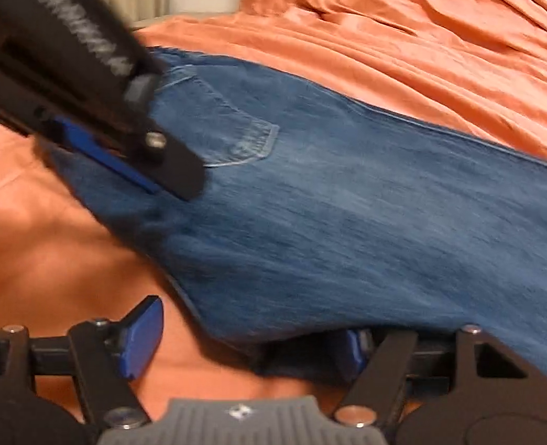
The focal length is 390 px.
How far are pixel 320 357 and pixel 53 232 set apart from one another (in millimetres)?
147

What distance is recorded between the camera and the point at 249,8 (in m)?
0.94

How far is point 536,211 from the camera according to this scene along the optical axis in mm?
204

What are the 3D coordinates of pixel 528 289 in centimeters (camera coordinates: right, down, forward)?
(10.7, 2.9, 13.6)

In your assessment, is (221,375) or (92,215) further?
(92,215)

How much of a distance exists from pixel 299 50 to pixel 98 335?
43.1 centimetres

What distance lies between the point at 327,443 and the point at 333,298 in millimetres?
65

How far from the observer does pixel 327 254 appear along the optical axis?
0.497 feet

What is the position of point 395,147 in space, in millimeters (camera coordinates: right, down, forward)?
(86, -52, 262)

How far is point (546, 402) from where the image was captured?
53 mm

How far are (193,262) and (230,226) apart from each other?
0.02 m

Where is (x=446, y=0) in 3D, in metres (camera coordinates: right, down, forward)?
(0.385, -0.474, 0.686)

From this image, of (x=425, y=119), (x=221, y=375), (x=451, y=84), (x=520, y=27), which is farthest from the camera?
(x=520, y=27)

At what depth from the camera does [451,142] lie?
0.27 meters

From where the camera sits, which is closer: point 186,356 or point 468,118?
point 186,356

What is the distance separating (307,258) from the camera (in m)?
0.15

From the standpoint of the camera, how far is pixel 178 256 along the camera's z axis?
15.4 cm

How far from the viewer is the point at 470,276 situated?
0.13 meters

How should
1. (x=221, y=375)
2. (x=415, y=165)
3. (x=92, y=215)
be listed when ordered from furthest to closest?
1. (x=415, y=165)
2. (x=92, y=215)
3. (x=221, y=375)

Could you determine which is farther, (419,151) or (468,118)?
(468,118)

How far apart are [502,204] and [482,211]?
0.02 meters

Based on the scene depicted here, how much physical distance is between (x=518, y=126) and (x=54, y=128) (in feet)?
1.22

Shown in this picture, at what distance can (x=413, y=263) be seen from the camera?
144 millimetres
